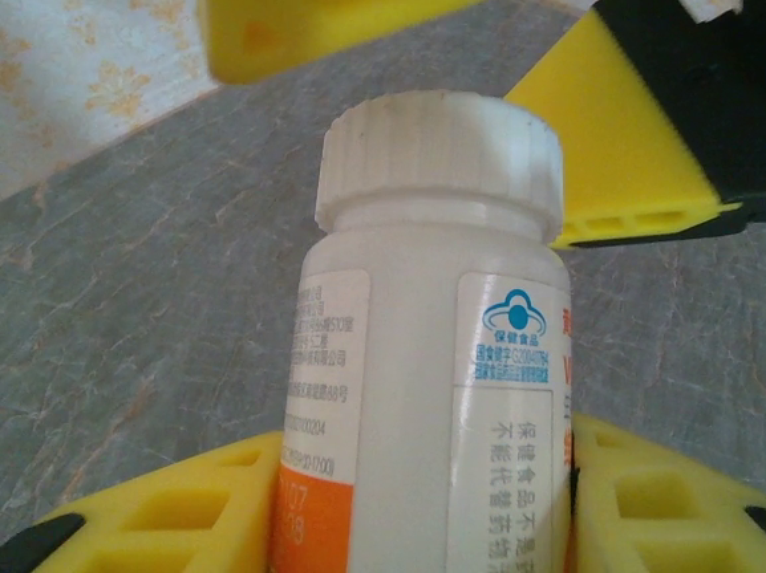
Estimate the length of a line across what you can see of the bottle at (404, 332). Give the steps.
Actual size ≈ 4.0 cm
Edges: (294, 332), (571, 332)
Apparent size = 571 - 294 = 277 px
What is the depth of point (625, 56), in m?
0.120
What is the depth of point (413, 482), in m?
0.060
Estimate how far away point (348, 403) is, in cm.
6.5
